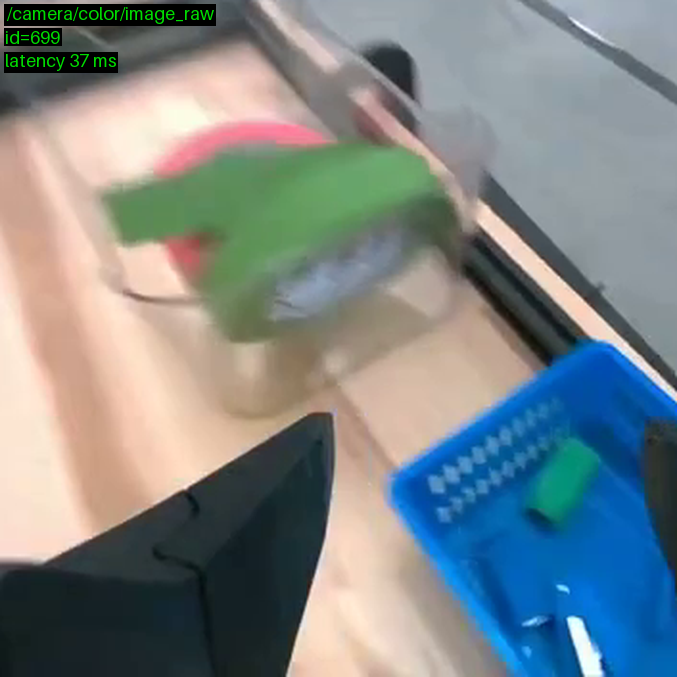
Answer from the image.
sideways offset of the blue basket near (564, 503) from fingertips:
2 in to the right
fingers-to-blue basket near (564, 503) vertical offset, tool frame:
4 in down
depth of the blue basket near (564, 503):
10 in
